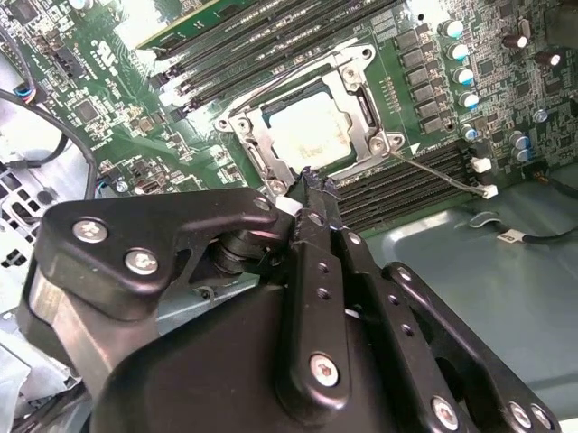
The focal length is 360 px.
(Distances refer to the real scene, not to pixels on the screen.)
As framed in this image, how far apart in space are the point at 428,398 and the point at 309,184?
99mm

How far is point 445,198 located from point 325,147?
9.2 centimetres

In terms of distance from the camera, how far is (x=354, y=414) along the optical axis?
0.211 feet

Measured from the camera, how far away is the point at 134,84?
0.212 metres

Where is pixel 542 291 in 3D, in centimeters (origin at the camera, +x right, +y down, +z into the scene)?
(12.6, 3.8, 17.5)

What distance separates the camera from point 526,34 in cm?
18.7

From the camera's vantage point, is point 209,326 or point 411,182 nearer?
point 209,326

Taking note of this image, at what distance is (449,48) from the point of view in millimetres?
194

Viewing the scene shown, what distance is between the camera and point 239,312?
74 millimetres

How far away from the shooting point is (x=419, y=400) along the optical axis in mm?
64

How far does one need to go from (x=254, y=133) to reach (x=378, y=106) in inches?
3.00

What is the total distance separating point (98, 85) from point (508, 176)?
0.264 m

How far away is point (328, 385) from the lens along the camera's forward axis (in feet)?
0.197

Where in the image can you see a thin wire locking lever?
(450, 180)

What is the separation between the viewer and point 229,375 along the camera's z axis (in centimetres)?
6.1

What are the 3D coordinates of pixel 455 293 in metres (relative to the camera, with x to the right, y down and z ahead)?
(0.093, 0.044, 0.197)

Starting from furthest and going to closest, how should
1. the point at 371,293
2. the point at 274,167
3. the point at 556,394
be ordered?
the point at 274,167 > the point at 556,394 > the point at 371,293

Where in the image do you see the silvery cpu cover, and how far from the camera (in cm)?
[256, 145], 22.3 cm

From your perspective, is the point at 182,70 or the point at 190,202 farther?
the point at 182,70
